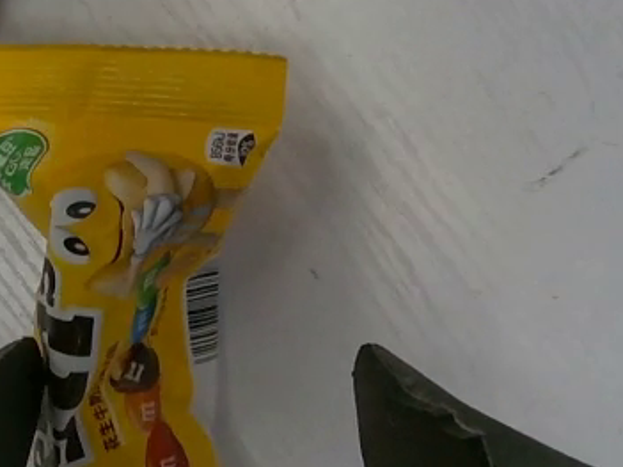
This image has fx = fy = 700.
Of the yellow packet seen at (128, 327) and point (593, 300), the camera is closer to the yellow packet seen at (128, 327).
